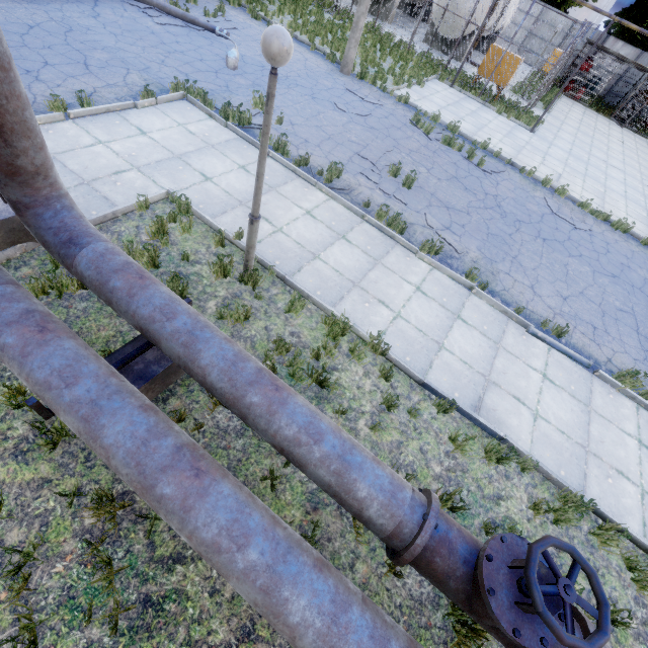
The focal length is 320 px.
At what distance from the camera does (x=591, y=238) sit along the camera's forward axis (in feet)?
36.0

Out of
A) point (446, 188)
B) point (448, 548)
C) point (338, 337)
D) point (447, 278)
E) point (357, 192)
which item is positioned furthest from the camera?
point (446, 188)

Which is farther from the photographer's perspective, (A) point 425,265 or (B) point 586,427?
(A) point 425,265

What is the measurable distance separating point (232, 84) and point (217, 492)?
38.8 feet

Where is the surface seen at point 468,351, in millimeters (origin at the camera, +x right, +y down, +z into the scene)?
(2769, 534, 6219)

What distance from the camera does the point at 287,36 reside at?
3.08 metres

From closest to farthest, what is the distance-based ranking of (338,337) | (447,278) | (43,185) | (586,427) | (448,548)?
(448,548)
(43,185)
(338,337)
(586,427)
(447,278)

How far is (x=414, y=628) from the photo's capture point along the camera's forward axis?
11.6ft

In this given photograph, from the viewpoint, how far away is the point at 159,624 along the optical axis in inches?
119

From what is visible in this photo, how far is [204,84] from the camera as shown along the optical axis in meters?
9.62

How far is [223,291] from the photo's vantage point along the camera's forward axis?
5.45 m

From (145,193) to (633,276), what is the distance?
13.7 m

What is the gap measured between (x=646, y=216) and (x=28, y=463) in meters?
21.0

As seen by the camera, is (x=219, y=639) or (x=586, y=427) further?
(x=586, y=427)

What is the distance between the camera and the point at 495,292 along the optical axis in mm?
7609

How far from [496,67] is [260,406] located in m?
21.8

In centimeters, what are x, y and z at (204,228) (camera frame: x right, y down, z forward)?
(-229, -182, 617)

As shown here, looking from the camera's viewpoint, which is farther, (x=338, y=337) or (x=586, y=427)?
(x=586, y=427)

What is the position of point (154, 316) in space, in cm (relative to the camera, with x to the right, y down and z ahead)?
(-180, -8, 345)

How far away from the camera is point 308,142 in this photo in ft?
30.7

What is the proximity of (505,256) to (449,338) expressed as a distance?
13.2 feet

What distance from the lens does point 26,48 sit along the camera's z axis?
810 centimetres

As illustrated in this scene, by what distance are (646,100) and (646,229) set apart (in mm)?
18108
